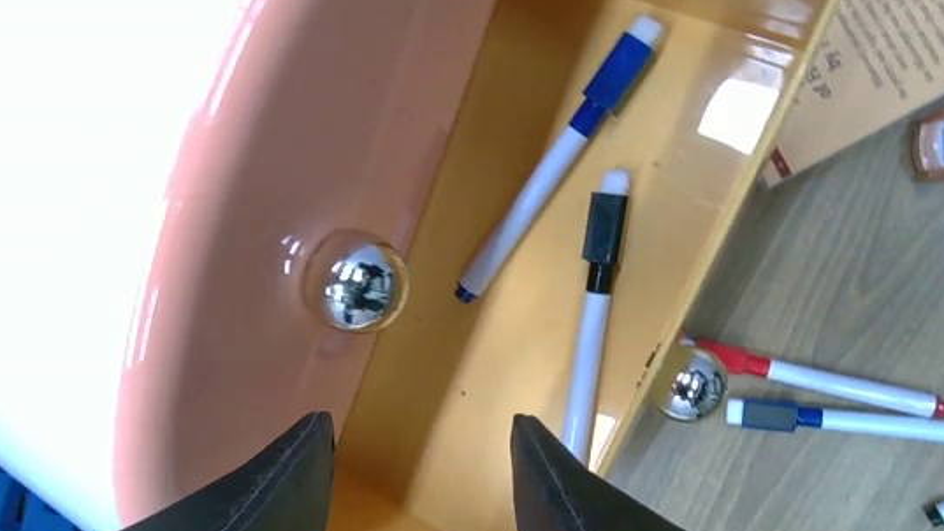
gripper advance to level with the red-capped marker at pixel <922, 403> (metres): 0.08
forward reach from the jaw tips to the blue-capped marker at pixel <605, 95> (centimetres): 12
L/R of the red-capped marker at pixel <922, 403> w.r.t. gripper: right
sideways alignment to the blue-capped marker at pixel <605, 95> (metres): right by 0.06
